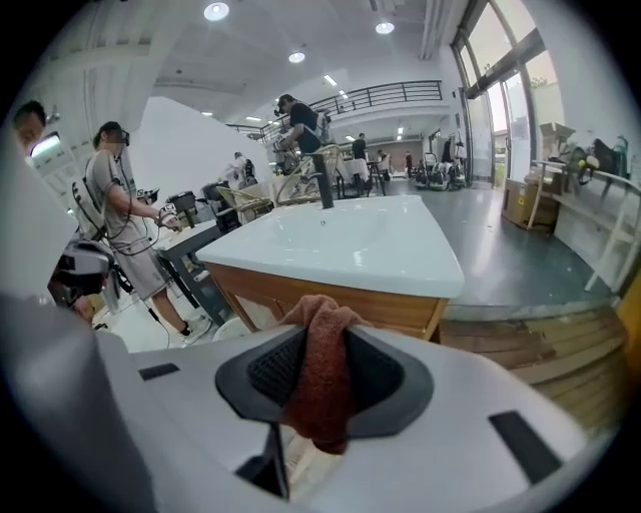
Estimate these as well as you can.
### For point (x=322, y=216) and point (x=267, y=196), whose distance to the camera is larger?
point (x=267, y=196)

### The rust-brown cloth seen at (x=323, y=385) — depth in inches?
3.8

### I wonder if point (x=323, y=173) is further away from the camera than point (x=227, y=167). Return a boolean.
False

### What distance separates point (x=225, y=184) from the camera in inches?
106.2

